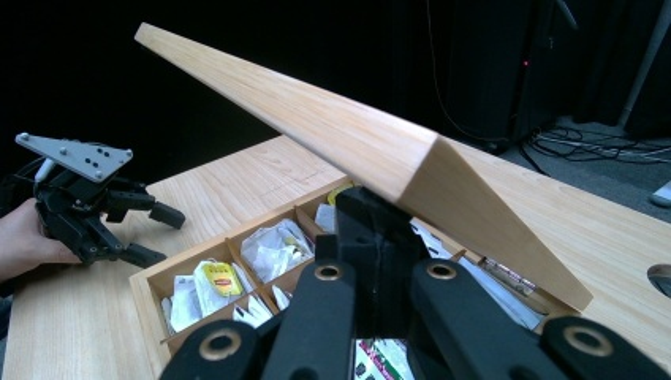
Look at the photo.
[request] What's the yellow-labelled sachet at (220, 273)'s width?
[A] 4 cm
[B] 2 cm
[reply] B
